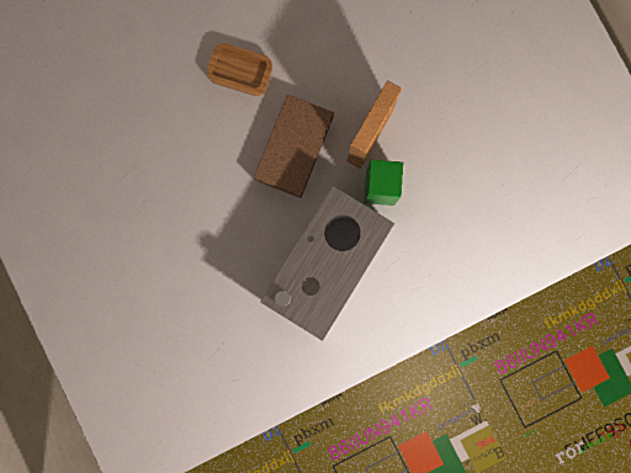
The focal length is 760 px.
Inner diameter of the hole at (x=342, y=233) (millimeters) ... 45mm
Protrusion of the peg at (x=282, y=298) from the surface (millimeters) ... 19mm
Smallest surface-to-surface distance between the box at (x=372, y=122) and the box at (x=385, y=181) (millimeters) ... 8mm
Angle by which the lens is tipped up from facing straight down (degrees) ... 5 deg
